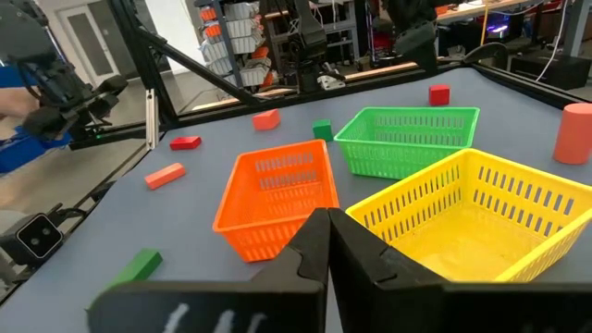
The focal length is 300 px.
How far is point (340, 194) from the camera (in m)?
0.359
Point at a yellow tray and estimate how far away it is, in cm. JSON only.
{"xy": [482, 216], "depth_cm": 27.8}
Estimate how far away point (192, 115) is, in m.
0.770
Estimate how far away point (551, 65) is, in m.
2.310
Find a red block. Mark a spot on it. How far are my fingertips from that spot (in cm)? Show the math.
Where the fingertips would meet: pixel (326, 218), depth ≈ 10.9 cm
Red block: pixel (265, 120), depth ≈ 59.5 cm
Forward = object depth - fingertip depth = 59.5 - 10.9 = 48.6 cm
Right of the fingertips ≈ -7.3 cm
Down from the fingertips ≈ -11.2 cm
Distance = sqrt(forward^2 + right^2 + down^2) = sqrt(48.6^2 + (-7.3)^2 + (-11.2)^2) = 50.4 cm
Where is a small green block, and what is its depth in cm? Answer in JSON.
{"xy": [321, 126], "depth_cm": 49.0}
